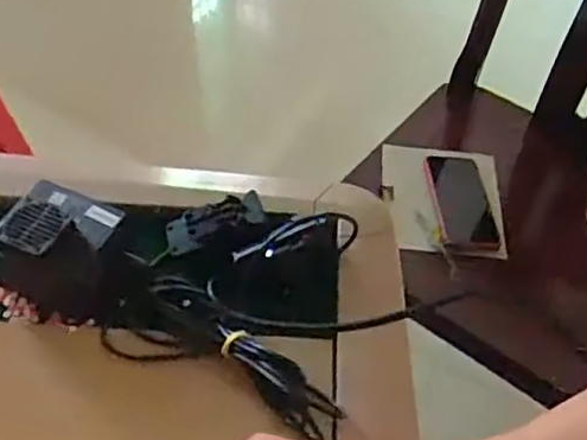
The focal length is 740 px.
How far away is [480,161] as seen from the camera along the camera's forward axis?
109.0 cm

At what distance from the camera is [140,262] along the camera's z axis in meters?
0.53

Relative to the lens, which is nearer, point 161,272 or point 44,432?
point 44,432

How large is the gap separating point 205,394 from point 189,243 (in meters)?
0.12

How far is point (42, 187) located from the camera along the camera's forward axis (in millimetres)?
545

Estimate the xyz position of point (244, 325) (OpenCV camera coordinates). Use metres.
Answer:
(-0.032, 0.070, 0.501)

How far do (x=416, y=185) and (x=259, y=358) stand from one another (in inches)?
24.39

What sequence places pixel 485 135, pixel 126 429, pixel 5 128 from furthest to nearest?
pixel 485 135, pixel 5 128, pixel 126 429

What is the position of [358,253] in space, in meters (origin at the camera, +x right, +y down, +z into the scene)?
(0.050, 0.025, 0.576)

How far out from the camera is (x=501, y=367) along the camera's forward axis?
0.94 m

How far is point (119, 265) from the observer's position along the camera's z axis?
52.9cm

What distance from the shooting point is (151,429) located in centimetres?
45.1

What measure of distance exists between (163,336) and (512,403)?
610 millimetres

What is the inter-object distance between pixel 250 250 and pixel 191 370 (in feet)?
0.32

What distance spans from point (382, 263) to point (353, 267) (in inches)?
0.91

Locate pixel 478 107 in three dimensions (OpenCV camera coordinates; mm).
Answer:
(298, -181, 1189)

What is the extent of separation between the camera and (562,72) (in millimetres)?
1097

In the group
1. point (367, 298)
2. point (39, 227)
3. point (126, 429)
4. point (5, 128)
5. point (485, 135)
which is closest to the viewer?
point (126, 429)

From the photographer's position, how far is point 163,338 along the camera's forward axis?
0.52m

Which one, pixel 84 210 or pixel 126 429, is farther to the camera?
pixel 84 210

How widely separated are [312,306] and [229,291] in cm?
6.1

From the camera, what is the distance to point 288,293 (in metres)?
0.54

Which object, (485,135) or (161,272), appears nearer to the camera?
(161,272)
